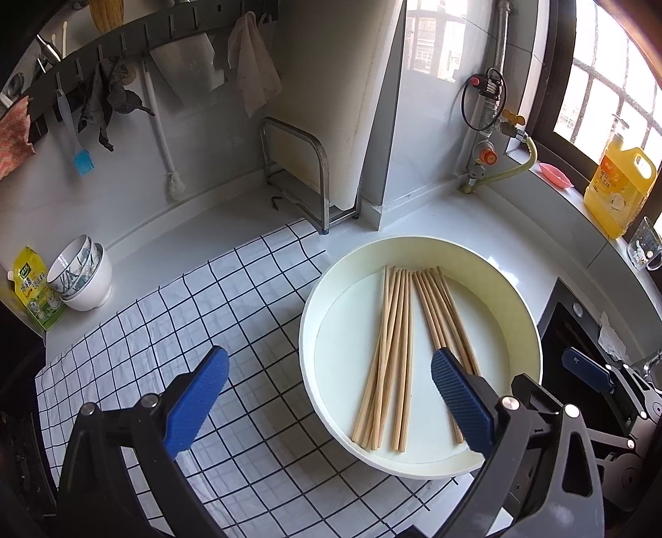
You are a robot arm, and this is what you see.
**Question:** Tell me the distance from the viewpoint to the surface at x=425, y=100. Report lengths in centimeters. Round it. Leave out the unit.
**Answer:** 30

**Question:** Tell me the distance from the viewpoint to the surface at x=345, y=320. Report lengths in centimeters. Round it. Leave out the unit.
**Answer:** 31

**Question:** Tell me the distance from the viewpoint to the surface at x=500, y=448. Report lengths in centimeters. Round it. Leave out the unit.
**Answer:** 5

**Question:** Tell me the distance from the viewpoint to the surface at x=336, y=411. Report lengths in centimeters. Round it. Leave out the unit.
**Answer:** 24

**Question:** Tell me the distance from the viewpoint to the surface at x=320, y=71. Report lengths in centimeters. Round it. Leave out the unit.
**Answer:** 26

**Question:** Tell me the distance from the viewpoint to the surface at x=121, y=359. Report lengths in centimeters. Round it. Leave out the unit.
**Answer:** 28

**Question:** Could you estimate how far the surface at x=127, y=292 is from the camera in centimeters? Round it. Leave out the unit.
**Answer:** 36

